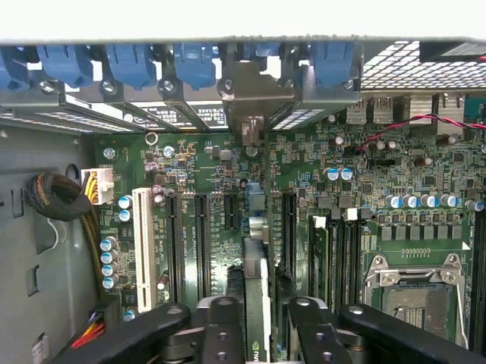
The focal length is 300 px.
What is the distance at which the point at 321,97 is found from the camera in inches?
4.03

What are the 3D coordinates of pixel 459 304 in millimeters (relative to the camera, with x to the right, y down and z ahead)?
(163, 90, 222)

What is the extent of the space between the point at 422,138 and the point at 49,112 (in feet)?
0.741

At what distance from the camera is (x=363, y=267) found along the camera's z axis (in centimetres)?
21.9

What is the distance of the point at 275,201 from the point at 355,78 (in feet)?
0.404

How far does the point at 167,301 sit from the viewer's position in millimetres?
217

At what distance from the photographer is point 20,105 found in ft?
0.329

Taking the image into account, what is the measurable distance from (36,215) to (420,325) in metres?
0.268

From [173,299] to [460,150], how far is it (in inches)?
9.25

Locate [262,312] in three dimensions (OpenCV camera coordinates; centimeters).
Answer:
(0.9, 5.4, 12.7)

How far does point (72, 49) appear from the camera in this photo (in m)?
0.086

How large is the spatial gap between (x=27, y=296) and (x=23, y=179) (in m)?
0.060

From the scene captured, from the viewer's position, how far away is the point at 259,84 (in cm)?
10.0

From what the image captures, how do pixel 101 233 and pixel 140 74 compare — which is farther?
pixel 101 233

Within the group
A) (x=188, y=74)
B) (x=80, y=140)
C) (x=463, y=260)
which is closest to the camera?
(x=188, y=74)

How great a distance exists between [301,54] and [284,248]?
0.483ft

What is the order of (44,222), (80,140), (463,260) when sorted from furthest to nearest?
(463,260) → (80,140) → (44,222)

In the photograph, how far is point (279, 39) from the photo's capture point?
0.062 m

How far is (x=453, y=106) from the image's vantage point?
18.3 cm

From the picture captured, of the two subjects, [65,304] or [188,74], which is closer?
[188,74]

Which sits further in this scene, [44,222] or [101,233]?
[101,233]

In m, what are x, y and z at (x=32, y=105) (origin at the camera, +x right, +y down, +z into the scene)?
(-0.071, -0.027, 0.100)

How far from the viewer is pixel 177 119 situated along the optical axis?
6.53 inches
